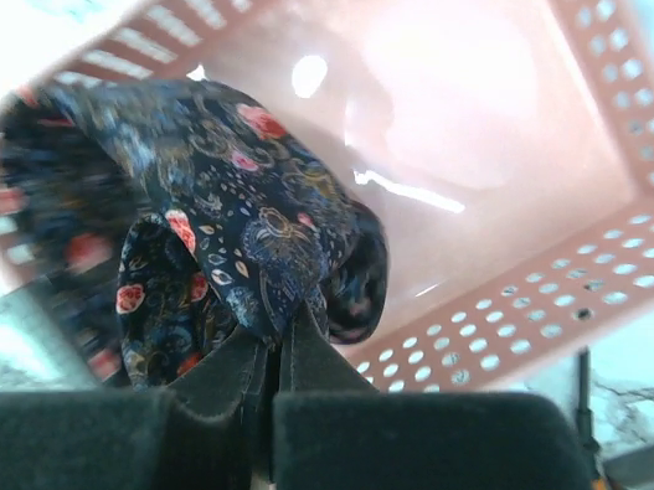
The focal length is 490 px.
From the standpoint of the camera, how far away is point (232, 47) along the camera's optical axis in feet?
0.838

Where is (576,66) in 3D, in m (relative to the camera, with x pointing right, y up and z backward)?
(0.131, 0.094, -0.260)

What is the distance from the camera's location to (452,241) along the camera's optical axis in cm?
28.5

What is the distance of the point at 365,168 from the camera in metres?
0.273

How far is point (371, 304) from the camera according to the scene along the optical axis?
19.7 cm

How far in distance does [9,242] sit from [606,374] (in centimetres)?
33.6

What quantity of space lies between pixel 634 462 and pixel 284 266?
31.0 cm

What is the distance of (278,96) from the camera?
26.2cm

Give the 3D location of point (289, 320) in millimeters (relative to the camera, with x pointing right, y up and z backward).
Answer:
(-9, -18, -116)

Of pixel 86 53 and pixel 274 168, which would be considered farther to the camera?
pixel 86 53

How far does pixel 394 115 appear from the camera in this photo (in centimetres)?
26.6

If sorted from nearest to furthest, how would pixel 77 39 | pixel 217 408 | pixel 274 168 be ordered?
pixel 217 408
pixel 274 168
pixel 77 39

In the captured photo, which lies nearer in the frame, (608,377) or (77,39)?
(77,39)

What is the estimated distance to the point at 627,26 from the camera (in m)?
0.223

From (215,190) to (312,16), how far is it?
16.6 centimetres

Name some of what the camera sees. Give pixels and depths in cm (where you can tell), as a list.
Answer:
- dark navy tie [226, 226]
- pink perforated basket [499, 151]: 27.2 cm

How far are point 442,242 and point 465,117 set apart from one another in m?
0.071

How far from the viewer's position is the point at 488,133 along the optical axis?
0.884 feet
